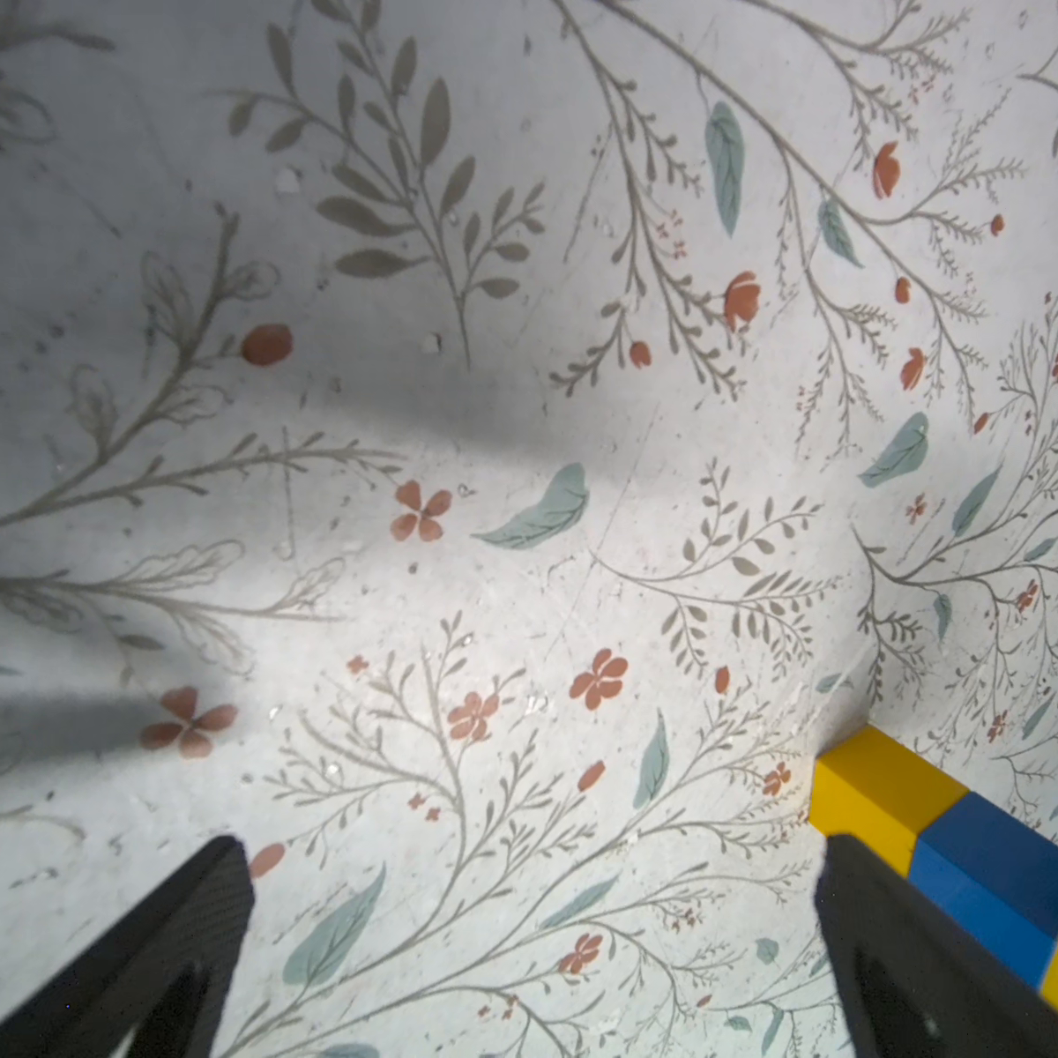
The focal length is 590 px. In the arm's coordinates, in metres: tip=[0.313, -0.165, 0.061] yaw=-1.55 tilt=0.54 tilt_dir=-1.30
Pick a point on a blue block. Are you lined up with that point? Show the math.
Blue block: at (991, 872)
Spot straight below the gripper: (427, 710)
Offset right in the image ≈ 0.154 m
Offset up in the image ≈ -0.072 m
Image right, in the arm's axes = (cos(yaw), sin(yaw)) = (cos(-1.55), sin(-1.55)) = (0.021, -1.000)
Image up, in the arm's axes = (-sin(yaw), cos(yaw)) = (1.000, 0.021)
Move = offset right × image right + offset up × image up = 0.154 × (0.021, -1.000) + (-0.072) × (1.000, 0.021) = (-0.069, -0.156) m
Target = tip + move = (0.313, -0.165) + (-0.069, -0.156) = (0.244, -0.321) m
Length of the move = √((-0.069)² + (-0.156)²) = 0.171 m
Lined up (within 0.02 m)? 0.171 ≥ 0.02, so no
